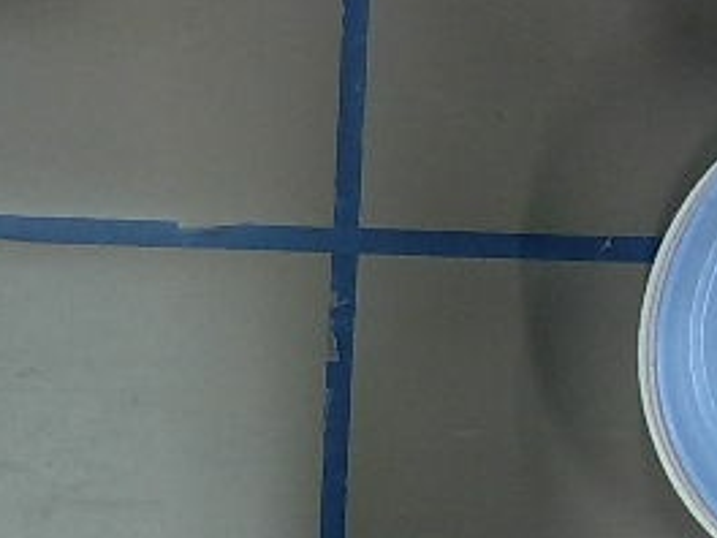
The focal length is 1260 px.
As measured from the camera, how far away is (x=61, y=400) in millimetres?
482

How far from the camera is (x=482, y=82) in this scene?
490 mm

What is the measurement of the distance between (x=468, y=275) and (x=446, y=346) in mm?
29

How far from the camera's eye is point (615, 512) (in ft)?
1.653

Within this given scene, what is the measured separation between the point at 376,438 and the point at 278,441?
3.9 centimetres

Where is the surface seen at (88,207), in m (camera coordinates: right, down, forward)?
(-0.103, -0.023, 0.479)

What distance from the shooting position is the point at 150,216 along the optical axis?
48.1cm

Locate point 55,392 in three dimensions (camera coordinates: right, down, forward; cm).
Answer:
(-11.7, 4.8, 48.1)

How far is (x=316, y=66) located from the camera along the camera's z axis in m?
0.484

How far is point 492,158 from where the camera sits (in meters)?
0.492

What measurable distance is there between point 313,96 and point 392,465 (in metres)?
0.147

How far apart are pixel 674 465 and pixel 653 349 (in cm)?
4.5

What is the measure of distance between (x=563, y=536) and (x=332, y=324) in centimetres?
12.6

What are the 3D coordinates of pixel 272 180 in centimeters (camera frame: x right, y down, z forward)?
(-3.3, -3.4, 48.5)

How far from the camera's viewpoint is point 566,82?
0.493m

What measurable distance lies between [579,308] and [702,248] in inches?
2.00

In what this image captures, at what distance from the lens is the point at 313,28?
48.3cm

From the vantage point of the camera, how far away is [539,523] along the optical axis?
50.1 cm
